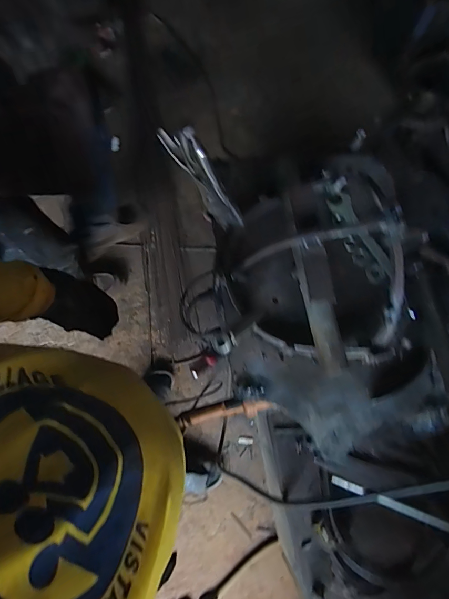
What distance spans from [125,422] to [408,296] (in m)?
0.392

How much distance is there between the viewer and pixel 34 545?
190 millimetres

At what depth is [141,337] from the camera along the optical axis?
1334 millimetres

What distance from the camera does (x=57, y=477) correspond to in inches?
9.01

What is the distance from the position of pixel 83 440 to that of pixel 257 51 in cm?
188.9

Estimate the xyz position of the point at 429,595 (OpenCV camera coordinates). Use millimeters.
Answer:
(360, 518, 650)

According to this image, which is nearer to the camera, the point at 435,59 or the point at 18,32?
the point at 18,32

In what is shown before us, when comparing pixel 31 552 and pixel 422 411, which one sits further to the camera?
pixel 422 411

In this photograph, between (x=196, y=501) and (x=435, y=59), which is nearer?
(x=196, y=501)

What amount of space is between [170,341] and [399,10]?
1634 millimetres

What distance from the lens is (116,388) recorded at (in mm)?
341

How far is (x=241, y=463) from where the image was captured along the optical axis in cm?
122.8

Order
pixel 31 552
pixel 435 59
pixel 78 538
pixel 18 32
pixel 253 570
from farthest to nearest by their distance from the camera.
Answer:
1. pixel 435 59
2. pixel 253 570
3. pixel 18 32
4. pixel 78 538
5. pixel 31 552

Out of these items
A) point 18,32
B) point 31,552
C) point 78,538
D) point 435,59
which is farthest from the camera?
point 435,59

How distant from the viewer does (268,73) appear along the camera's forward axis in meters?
1.640

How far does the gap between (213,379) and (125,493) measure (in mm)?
1004

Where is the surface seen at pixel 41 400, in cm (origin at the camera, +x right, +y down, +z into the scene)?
(-12.6, 6.9, 25.5)

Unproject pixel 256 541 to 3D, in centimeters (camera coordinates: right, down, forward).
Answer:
(9.8, 74.8, 114.7)

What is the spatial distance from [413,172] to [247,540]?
3.674ft

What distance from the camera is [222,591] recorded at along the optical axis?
3.608 ft

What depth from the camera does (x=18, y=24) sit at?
0.433m

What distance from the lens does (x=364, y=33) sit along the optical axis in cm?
155.2

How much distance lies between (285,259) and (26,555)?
1.339 ft
